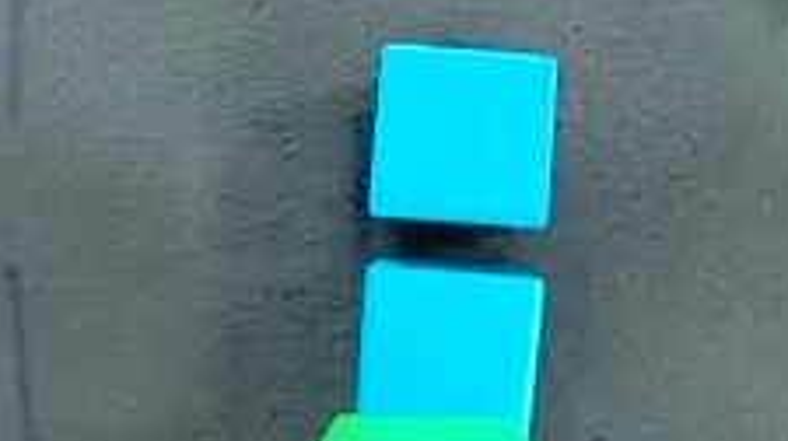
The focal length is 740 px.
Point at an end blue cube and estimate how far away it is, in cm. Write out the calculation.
Position in the image: (464, 113)
Edge pixels: (374, 129), (553, 143)
Size in pixels = sqrt((553 - 374)^2 + (143 - 129)^2) = 180 px
Physical size ≈ 3.0 cm
Depth = focal length * physical size / size in pixels = 740 * 3.0 / 180 = 12.3 cm
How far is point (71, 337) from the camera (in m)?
0.154
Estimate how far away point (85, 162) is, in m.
0.154
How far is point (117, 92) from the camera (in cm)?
15.4
